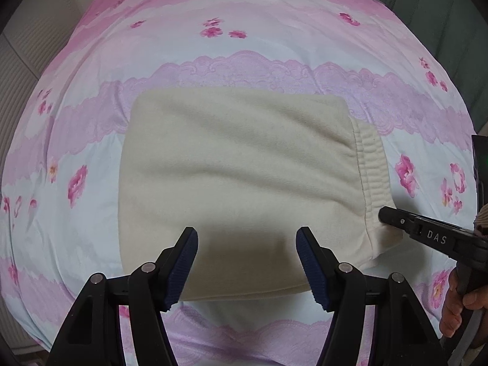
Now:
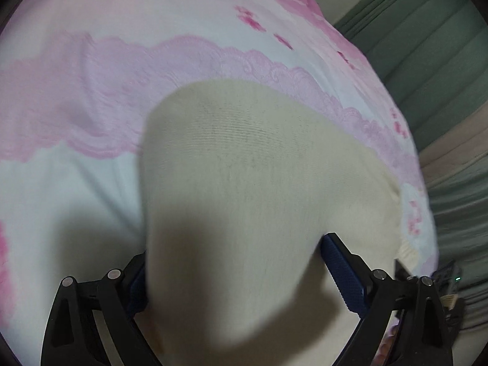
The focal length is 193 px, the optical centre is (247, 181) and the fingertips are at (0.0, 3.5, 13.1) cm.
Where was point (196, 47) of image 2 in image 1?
[167, 70]
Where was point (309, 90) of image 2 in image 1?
[249, 65]
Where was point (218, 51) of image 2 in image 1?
[177, 68]
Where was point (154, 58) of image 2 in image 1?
[148, 84]
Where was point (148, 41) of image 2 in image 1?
[147, 74]
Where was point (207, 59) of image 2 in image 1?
[172, 75]
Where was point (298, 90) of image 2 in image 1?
[234, 69]
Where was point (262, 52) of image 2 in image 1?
[206, 55]
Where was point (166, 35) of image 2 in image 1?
[154, 68]
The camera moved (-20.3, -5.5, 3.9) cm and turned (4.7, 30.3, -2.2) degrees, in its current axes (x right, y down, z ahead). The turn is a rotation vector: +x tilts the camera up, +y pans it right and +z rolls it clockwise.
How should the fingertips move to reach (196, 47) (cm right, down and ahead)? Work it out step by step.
In image 1: (167, 70)
Lens distortion: too large to triangulate
Depth by eye ≈ 14.0 cm
Right of the camera ≈ -4.6 cm
Down from the camera ≈ -12.2 cm
Offset = (right, down, depth) - fingertips = (-4.6, -12.2, 14.0) - (0.0, 3.5, 13.1) = (-4.6, -15.7, 0.9) cm
Between the fingers? no
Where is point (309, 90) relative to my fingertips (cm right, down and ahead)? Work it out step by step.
In image 1: (249, 65)
Lens distortion: significant, but it mostly cancels in the depth
With the camera's turn undone = (249, 65) rotated by (-4.7, -30.3, 2.2) degrees = (145, 70)
Shift in x = 145 - 309 = -164 px
Pixels from centre = 145 - 247 = -102 px
Depth = (focal length · move right - pixels from centre · move ahead) / shift = (193 · (-20.3) - (-102) · 3.9) / (-164) = (-3917.9 - (-397.8)) / (-164) = -3520.1 / (-164) = 21.5 cm
Right of the camera ≈ 7.9 cm
Down from the camera ≈ -11.4 cm
Offset = (right, down, depth) - fingertips = (7.9, -11.4, 21.5) - (0.0, 3.5, 13.1) = (7.9, -14.9, 8.4) cm
Between the fingers? no
